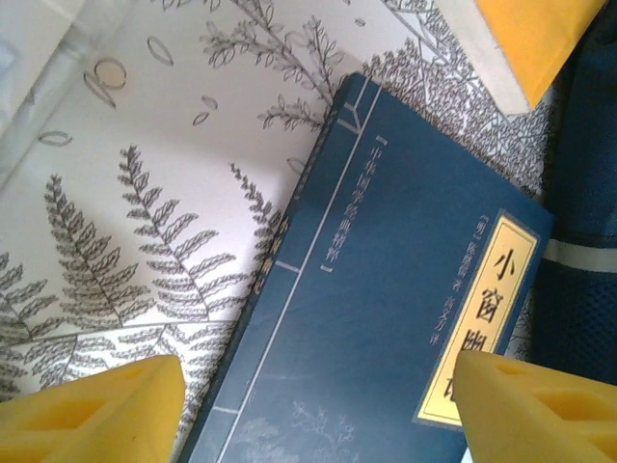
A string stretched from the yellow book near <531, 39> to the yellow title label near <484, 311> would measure 112 mm.
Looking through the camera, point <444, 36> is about 144 mm away.
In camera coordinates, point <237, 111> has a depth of 112 mm.
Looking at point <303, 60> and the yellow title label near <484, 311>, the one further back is the yellow title label near <484, 311>.
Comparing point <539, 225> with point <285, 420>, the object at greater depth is point <539, 225>.
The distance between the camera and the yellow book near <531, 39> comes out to 146 mm.
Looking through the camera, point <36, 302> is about 97 mm away.
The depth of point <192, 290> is 115 mm.
